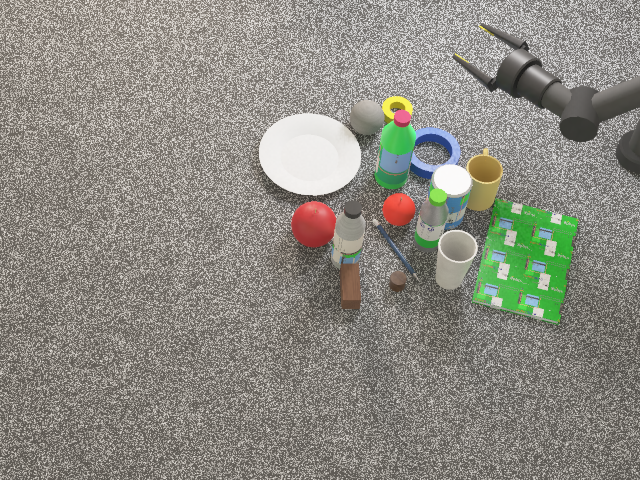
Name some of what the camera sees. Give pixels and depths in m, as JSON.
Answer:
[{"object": "cylinder", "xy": [397, 281], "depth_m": 2.278}, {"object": "bottle", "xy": [348, 235], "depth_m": 2.218}]

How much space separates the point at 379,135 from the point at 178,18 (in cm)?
49.1

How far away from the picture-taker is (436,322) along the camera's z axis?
7.429ft

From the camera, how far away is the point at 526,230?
2373 millimetres

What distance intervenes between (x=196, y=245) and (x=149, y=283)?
114mm

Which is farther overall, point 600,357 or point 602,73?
point 602,73

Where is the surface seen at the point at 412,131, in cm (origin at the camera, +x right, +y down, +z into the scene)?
(16.7, -19.5, 231.7)

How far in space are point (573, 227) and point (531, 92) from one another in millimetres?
286

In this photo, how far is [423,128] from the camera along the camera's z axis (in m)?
2.473

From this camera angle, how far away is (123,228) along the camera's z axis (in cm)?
232.8

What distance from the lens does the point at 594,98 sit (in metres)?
2.205

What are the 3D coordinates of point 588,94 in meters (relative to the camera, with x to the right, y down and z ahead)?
(0.462, -0.250, 2.211)

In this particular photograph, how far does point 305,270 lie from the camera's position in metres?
2.305

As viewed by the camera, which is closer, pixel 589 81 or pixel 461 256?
pixel 461 256

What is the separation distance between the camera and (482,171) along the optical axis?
2.407m

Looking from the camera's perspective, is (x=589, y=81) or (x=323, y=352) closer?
(x=323, y=352)

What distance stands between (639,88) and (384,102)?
526mm

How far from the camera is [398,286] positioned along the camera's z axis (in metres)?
2.278
